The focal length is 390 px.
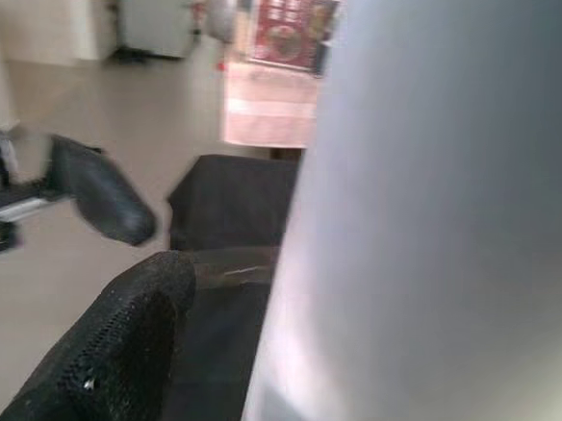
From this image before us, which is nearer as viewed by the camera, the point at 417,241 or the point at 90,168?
the point at 417,241

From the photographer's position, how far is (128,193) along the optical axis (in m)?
0.154

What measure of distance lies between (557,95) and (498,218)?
0.45 inches

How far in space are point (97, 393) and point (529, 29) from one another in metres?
0.071

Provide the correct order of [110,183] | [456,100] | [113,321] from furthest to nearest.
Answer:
[110,183], [113,321], [456,100]

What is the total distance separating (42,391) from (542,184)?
6.9 centimetres

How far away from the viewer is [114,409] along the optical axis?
2.45 inches

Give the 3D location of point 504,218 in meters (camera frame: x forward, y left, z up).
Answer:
(0.036, -0.021, -0.001)

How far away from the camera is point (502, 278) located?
3.9 cm

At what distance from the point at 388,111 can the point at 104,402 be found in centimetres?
6.0

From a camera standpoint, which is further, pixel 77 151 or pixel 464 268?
pixel 77 151

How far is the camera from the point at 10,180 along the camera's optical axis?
19.4cm

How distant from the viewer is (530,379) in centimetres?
4.5

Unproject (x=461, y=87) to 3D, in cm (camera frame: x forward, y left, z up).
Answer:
(3.3, -1.6, 1.1)

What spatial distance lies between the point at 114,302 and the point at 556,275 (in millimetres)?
69

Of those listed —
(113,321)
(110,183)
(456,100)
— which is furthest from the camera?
(110,183)

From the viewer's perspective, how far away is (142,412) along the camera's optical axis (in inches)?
2.59

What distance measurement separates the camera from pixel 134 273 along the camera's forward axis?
3.29 inches

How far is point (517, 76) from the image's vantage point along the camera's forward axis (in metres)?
0.032

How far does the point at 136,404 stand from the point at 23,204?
6.50 inches

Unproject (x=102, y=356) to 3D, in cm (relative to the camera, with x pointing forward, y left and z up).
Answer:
(6.2, 2.9, -2.3)

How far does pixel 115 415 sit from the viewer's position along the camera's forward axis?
0.062 m

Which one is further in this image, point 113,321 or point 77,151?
point 77,151
